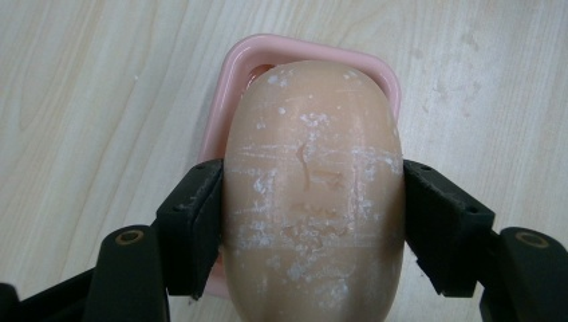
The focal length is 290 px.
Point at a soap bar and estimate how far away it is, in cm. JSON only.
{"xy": [314, 180], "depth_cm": 7.5}
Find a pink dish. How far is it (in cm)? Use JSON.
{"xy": [261, 51], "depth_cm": 13.9}
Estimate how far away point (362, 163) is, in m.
0.077
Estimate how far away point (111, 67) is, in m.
0.170
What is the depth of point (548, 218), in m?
0.160
